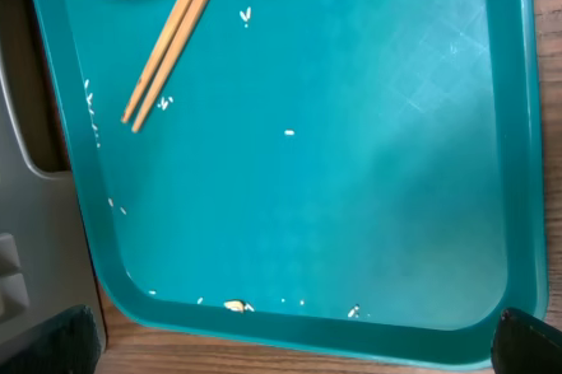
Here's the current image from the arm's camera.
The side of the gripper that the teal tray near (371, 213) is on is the right.
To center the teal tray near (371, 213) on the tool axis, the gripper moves 4 centimetres to the right and 4 centimetres down.
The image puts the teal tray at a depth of 22 centimetres.
